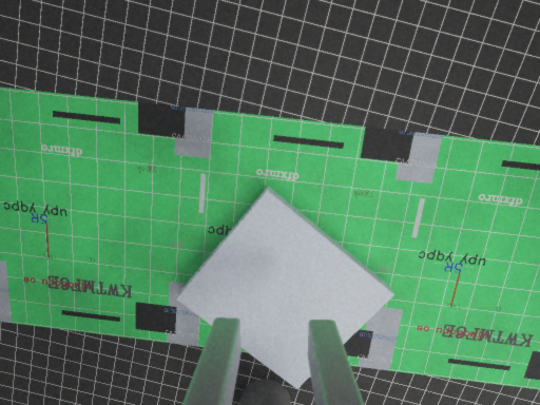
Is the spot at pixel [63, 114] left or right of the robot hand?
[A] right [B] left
[B]
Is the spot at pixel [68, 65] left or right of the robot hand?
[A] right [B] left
[B]
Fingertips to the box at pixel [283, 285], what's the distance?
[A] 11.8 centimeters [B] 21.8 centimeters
[A]
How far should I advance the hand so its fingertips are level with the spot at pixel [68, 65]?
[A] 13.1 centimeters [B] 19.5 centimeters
[A]
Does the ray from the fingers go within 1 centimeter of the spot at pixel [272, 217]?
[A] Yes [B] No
[B]
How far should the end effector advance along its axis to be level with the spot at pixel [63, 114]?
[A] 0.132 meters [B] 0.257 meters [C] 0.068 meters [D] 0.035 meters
[A]
